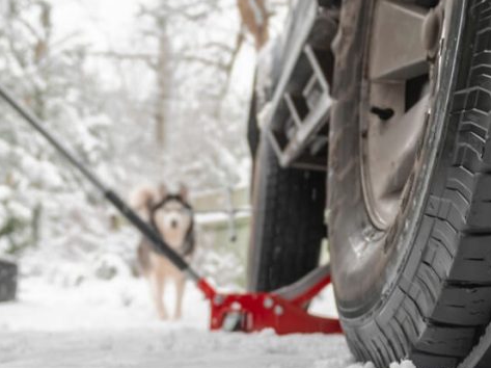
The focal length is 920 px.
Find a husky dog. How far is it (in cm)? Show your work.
Pixel: (170, 232)
Edges: (163, 185), (167, 318)
Apparent span = sqrt((167 - 163)^2 + (318 - 185)^2) = 133 px
True span ≈ 70.5 cm
Distance from the camera = focal length * true span / apparent span = 920 * 70.5 / 133 = 487.7 cm
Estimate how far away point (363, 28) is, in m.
1.65
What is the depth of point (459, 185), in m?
1.21
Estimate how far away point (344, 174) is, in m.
1.66
